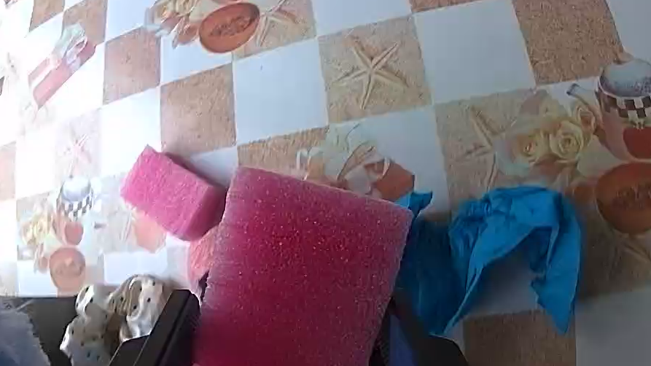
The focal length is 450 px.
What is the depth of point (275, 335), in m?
0.107
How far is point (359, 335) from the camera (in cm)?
10.6
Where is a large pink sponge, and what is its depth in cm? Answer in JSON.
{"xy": [298, 305], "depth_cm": 10.7}
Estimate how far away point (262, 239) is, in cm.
11.0
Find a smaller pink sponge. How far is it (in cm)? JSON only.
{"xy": [170, 192], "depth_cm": 29.3}
